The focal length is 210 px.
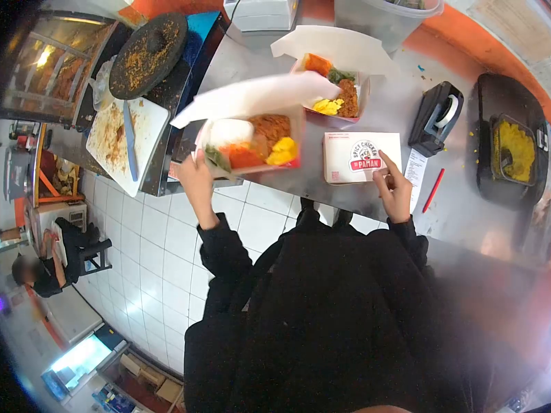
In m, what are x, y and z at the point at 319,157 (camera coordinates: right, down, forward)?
(0.110, -0.125, 0.519)

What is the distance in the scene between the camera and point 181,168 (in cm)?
35.2

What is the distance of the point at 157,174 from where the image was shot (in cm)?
58.0

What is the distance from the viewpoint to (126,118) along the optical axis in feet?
1.862

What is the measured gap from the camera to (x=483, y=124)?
0.377 m

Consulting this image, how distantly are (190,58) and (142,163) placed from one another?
366mm

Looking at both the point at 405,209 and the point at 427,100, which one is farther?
the point at 427,100

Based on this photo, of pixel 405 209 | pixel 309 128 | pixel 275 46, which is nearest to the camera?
pixel 405 209

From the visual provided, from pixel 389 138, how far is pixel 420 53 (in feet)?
1.833

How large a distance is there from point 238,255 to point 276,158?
0.628ft

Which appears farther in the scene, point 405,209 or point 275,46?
point 275,46

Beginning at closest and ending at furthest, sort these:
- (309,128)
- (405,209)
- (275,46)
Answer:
1. (405,209)
2. (275,46)
3. (309,128)

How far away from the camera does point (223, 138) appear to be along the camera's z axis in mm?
388

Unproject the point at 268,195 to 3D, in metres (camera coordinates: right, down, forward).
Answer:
(-0.044, -0.070, 1.404)

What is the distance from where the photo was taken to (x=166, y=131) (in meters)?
0.564

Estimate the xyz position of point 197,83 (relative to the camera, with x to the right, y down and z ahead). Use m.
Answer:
(-0.246, -0.363, 0.530)

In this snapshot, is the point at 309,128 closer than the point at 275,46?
No

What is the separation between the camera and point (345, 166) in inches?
16.79

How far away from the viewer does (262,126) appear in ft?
1.256

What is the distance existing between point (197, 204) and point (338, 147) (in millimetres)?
301

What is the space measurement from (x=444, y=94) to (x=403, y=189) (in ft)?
0.982

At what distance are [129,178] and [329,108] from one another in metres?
0.648

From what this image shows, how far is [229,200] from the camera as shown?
4.766ft
